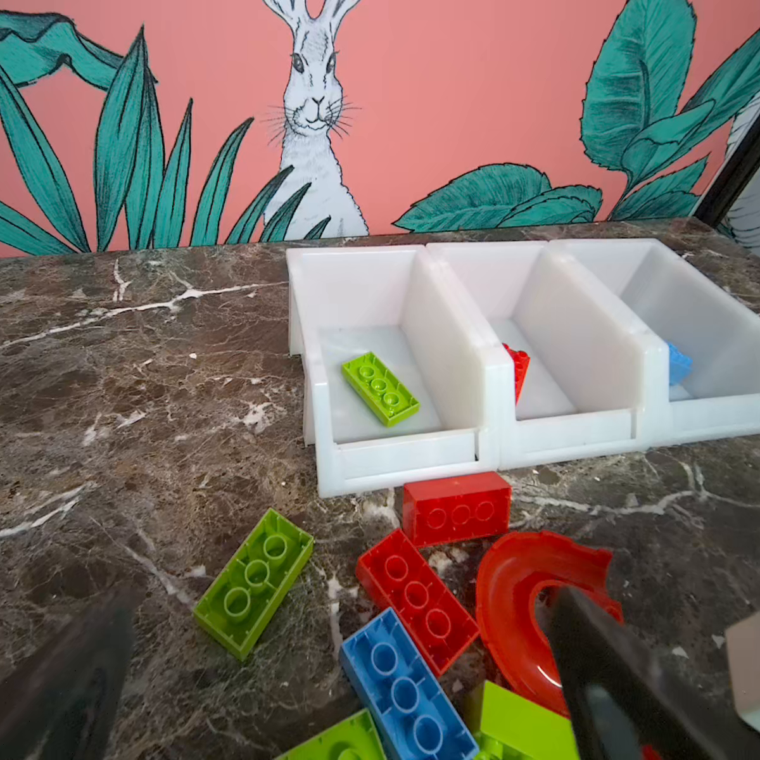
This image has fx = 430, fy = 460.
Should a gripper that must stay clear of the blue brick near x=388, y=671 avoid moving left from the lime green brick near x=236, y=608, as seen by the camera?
no
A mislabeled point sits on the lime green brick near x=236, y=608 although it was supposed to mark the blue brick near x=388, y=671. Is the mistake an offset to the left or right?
left
